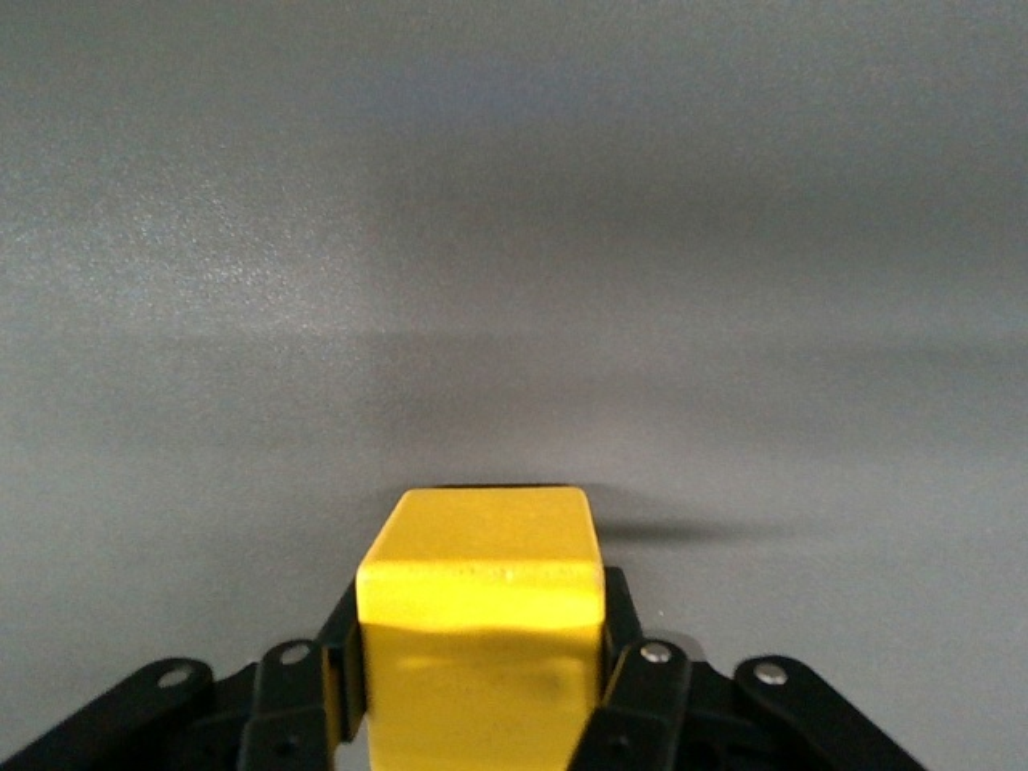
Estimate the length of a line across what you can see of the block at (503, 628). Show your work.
Physical span ~ 4.8 cm
Edges: (362, 628), (603, 628)
Span in the image = 603 - 362 = 241 px
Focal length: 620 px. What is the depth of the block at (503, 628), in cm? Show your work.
Distance from the camera = focal length * physical span / span in the image = 620 * 4.8 / 241 = 12.3 cm
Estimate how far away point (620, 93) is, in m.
0.164
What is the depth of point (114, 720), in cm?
9.6
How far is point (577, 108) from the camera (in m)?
0.164
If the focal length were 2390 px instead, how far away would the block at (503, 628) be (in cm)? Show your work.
Distance from the camera = focal length * physical span / span in the image = 2390 * 4.8 / 241 = 47.6 cm
